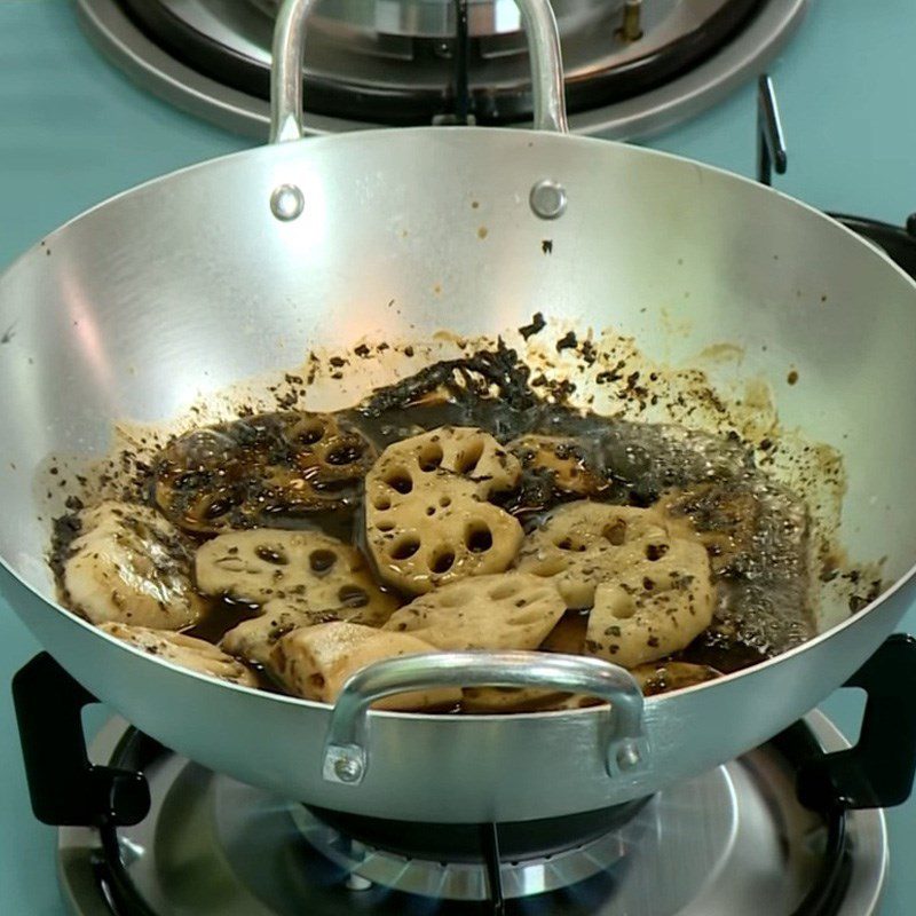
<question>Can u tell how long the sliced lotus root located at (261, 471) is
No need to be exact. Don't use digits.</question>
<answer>Seventy-seven millimetres.</answer>
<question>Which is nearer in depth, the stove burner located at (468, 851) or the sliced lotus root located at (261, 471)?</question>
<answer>The stove burner.</answer>
